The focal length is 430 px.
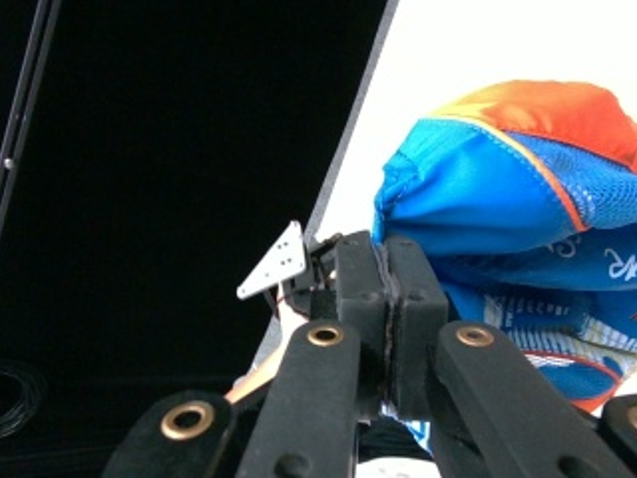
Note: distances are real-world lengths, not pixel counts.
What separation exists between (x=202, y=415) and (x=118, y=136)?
1.189 meters

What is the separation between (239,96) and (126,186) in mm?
389

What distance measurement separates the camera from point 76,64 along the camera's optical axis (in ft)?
3.302

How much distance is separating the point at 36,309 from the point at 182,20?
84.4cm

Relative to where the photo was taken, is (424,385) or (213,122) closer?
(424,385)

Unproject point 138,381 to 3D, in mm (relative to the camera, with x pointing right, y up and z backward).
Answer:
(-584, -463, -1427)

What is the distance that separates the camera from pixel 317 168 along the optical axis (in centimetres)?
142.2

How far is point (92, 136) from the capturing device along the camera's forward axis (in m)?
1.078

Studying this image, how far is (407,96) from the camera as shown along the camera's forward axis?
60.0 centimetres

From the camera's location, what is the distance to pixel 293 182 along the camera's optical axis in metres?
1.399

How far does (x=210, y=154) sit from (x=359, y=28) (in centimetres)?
58.4

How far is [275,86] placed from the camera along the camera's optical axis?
1.243 meters

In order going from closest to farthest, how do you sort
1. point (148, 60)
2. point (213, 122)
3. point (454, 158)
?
point (454, 158), point (148, 60), point (213, 122)

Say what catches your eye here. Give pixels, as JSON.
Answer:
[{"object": "blue fabric", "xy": [550, 230]}]

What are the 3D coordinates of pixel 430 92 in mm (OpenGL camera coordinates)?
(149, 194, -566)

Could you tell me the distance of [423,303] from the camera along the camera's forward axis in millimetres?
80

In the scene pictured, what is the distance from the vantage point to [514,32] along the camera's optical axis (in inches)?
18.93

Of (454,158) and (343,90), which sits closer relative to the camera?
(454,158)
